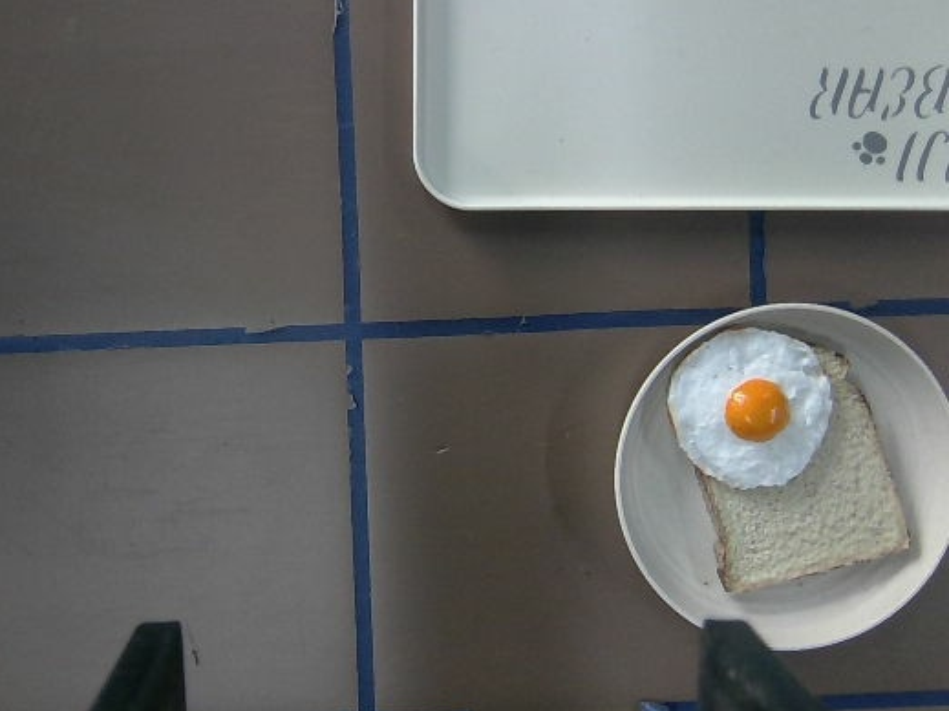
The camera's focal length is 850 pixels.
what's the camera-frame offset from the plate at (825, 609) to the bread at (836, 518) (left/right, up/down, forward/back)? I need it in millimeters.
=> 2 mm to the right, 55 mm up and 8 mm back
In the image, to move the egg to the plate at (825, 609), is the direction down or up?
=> down
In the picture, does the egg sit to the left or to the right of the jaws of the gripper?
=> right
